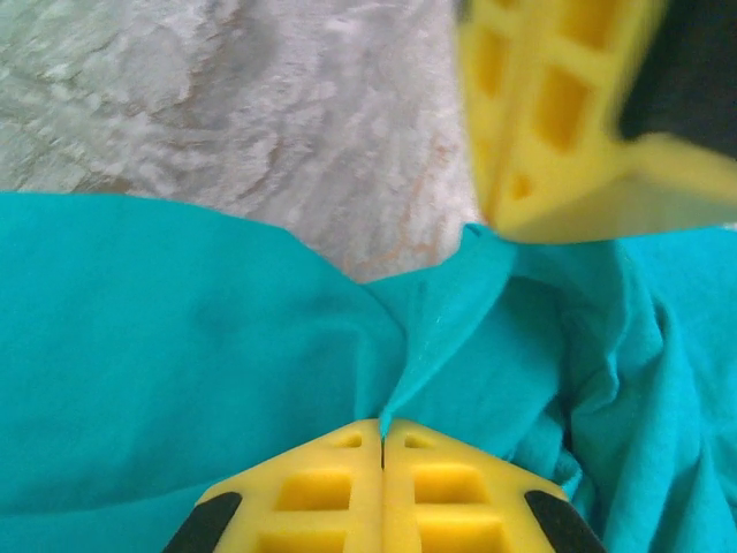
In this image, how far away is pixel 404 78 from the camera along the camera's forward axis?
232 millimetres

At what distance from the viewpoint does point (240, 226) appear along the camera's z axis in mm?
190

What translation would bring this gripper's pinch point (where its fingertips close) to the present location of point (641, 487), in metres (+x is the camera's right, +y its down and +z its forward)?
(0.064, 0.016, 0.016)

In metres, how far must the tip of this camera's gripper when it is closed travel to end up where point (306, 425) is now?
0.068

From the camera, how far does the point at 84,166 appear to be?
22.7cm

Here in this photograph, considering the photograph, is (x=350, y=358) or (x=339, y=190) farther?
(x=339, y=190)

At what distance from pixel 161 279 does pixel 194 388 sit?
0.049 metres

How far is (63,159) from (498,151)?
0.242 metres

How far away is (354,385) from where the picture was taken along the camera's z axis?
0.524 ft

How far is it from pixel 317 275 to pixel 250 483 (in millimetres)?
115

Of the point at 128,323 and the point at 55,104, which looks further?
the point at 55,104

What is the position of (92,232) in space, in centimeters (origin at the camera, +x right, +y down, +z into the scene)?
(-12.5, -2.0, 19.9)

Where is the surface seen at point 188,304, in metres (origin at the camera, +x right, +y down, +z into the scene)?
(-0.070, 0.010, 0.171)

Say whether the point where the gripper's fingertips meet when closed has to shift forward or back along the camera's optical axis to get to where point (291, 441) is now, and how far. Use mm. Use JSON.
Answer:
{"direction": "forward", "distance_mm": 59}

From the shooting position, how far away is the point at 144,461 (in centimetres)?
14.8

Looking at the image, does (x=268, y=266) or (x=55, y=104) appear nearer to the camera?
(x=268, y=266)

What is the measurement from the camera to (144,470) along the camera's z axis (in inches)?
5.79

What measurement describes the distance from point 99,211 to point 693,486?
240 millimetres

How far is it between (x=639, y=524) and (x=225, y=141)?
8.78 inches

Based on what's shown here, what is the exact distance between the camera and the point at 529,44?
0.200 feet

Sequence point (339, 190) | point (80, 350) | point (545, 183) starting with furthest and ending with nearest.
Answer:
point (339, 190) → point (80, 350) → point (545, 183)

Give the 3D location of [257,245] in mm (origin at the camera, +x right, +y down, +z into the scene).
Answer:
(-47, -13, 183)

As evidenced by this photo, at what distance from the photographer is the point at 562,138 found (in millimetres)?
61

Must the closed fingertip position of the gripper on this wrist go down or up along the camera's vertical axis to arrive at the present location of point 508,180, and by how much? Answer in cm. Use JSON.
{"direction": "up", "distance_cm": 5.1}

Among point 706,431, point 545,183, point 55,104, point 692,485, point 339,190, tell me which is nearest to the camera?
point 545,183

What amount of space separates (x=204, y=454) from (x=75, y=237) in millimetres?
118

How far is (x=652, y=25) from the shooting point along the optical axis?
43 millimetres
